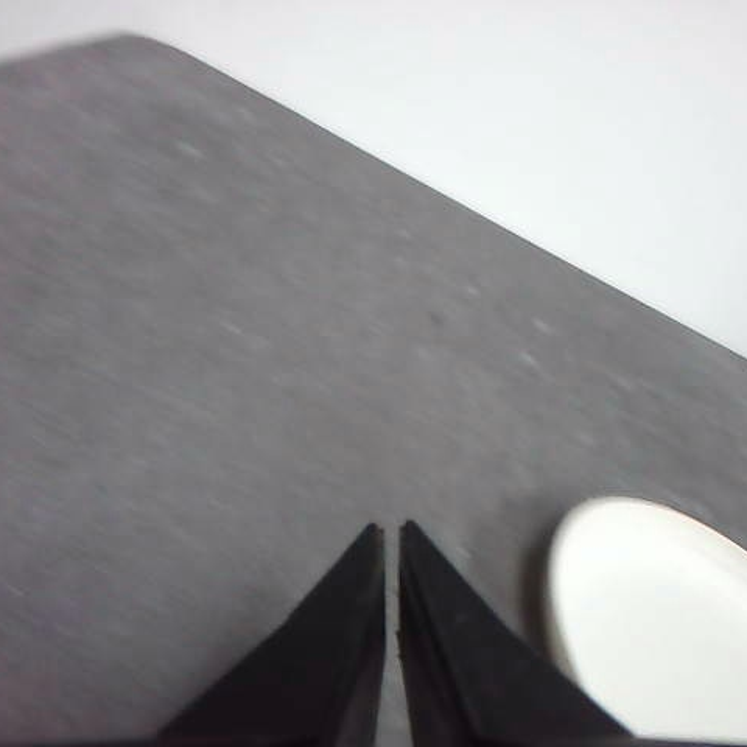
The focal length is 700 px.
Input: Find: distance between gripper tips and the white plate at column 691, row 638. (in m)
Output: That's about 0.271 m.
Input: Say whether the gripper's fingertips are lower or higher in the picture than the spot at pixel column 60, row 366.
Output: The gripper's fingertips are lower in the picture.
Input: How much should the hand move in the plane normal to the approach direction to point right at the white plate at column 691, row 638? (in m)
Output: It's 0.140 m right and 0.163 m down.
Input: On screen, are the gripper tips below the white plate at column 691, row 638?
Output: No.
